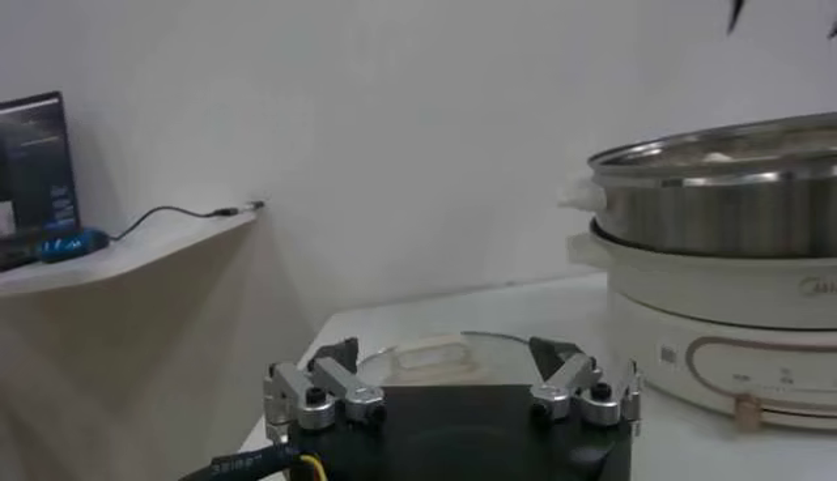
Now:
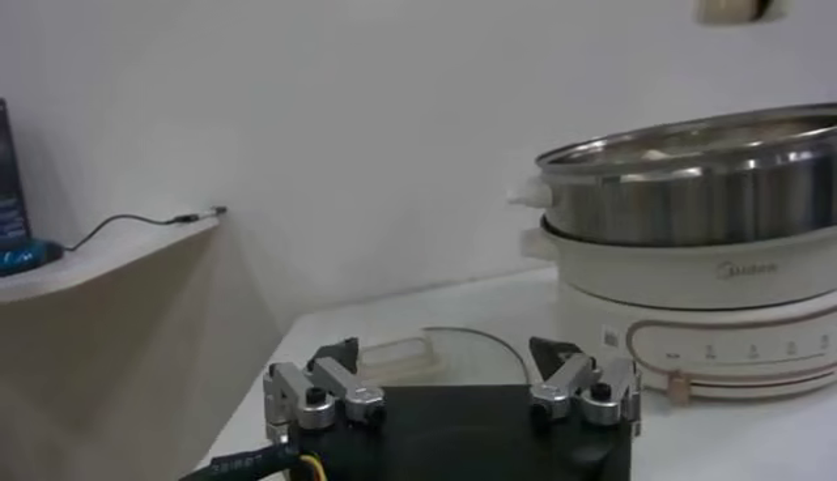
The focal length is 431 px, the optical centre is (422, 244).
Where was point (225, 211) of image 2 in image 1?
[263, 205]
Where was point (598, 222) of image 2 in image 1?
[659, 228]
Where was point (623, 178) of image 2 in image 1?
[686, 181]
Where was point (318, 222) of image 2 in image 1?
[354, 220]
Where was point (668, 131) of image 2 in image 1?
[737, 132]
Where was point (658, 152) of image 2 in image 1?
[722, 155]
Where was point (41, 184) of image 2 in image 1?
[90, 175]
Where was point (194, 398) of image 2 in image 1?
[225, 390]
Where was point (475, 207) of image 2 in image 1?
[515, 209]
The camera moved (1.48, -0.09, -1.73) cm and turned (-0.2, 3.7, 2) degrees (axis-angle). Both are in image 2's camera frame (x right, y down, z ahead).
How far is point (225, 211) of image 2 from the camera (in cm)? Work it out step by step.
Match in image 1: (263, 205)
Lens distortion: small
Without the rotation = (263, 205) rotated by (0.2, -3.7, -2) degrees = (229, 209)
Parallax in x = 229 − 225 = 4 px, too small to triangulate
Depth ≈ 75.4 cm
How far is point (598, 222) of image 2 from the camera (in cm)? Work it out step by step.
Match in image 1: (659, 228)
Lens distortion: small
Without the rotation = (659, 228) rotated by (0.2, -3.7, -2) degrees = (623, 220)
Parallax in x = 623 − 598 = 25 px
Pixels from centre = 623 − 422 = 201 px
Depth = (focal length × move right − pixels from centre × move ahead) ÷ parallax = (431 × 1.48 − 201 × (-1.73)) ÷ 25 = (637.88 − (-347.73)) ÷ 25 = 985.61 ÷ 25 = 39.4 cm
